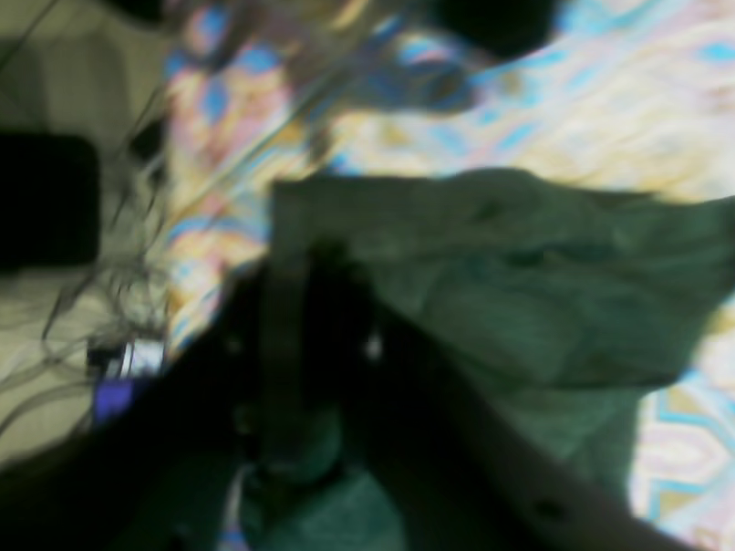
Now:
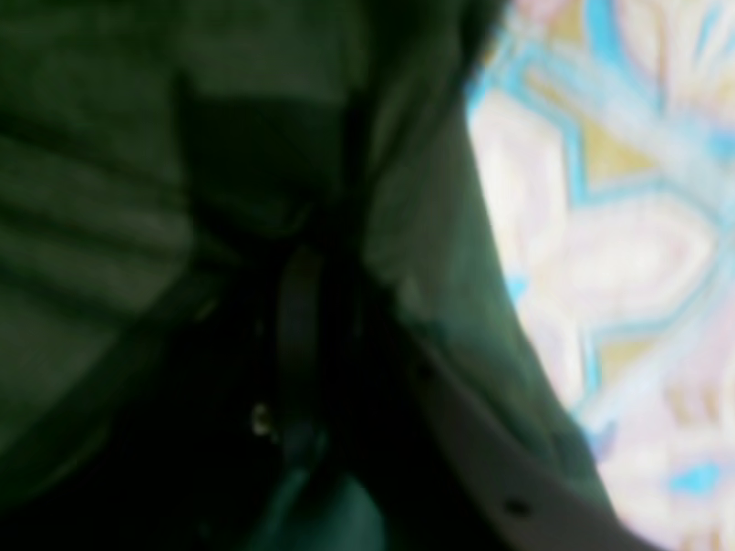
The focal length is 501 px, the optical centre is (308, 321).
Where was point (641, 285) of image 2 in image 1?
[688, 466]
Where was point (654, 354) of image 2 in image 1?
[689, 505]
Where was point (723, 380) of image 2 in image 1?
[724, 532]
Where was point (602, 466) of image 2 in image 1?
out of view
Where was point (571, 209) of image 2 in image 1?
[659, 417]
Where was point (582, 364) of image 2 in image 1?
[650, 500]
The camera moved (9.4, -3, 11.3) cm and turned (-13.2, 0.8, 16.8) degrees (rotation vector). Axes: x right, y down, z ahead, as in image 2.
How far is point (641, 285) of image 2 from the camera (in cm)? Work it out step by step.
Match in image 1: (688, 466)
Lens distortion: small
Without the rotation = (688, 466) rotated by (13.2, -0.8, -16.8) degrees = (680, 237)
Shift in y = 237 - 285 = -48 px
Pixels from centre = 237 - 321 = -84 px
Depth = (focal length · move down - pixels from centre · move ahead) / shift = (501 · (-3) - (-84) · 11.3) / (-48) = (-1503 - (-949.2)) / (-48) = -553.8 / (-48) = 11.5 cm
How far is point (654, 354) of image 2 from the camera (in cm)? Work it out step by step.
Match in image 1: (689, 505)
Lens distortion: small
Without the rotation = (689, 505) rotated by (13.2, -0.8, -16.8) degrees = (686, 273)
Shift in y = 273 - 354 = -81 px
Pixels from centre = 273 - 321 = -48 px
Depth = (focal length · move down - pixels from centre · move ahead) / shift = (501 · (-3) - (-48) · 11.3) / (-81) = (-1503 - (-542.4)) / (-81) = -960.6 / (-81) = 11.9 cm
